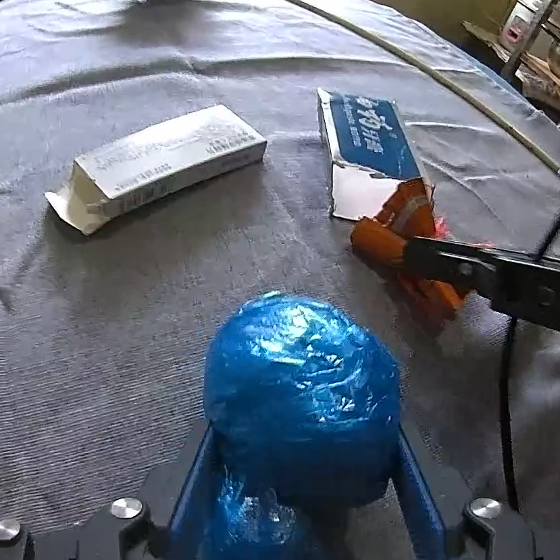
will need to grip the blue plastic bag at (x=299, y=388), how wide is it
Report lengths in mm. Roughly is fine. Format: JSON
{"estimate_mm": 53}

In three-dimensional space, how far apart are the blue plastic bag at (x=299, y=388) and the long thin stick at (x=479, y=105) (mm)? Roughly is fine. Format: JSON
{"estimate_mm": 415}

The white box at (x=160, y=159) — depth (mm)? Roughly is fine. Format: JSON
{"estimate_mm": 193}

Depth estimate for the blue plastic bag at (x=299, y=388), please. Report lengths in mm. Roughly is fine. Format: JSON
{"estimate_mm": 103}

